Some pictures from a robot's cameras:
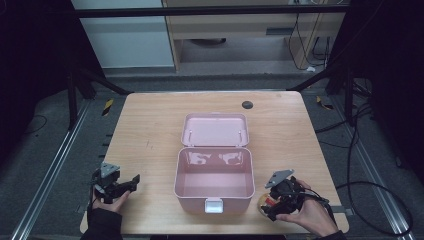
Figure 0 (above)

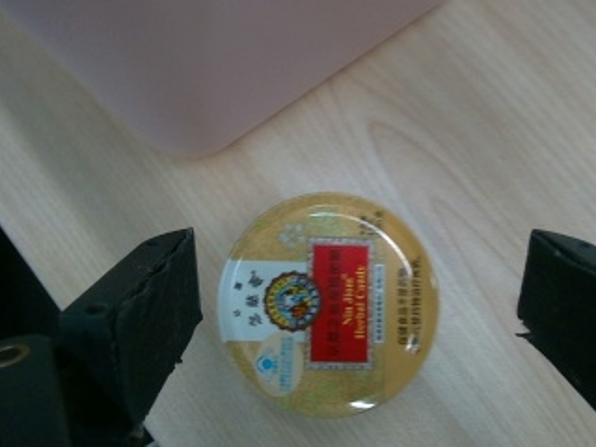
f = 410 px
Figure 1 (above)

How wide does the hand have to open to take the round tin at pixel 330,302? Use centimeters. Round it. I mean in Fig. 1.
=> From the image, the width of the round tin at pixel 330,302 is estimated at 7 cm.
